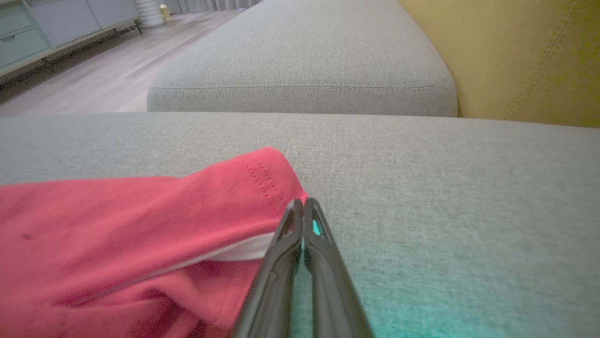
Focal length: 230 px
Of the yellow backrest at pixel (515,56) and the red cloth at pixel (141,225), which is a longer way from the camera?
yellow backrest
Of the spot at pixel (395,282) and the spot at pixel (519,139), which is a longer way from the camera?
spot at pixel (519,139)
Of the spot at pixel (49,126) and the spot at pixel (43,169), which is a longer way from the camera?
spot at pixel (49,126)
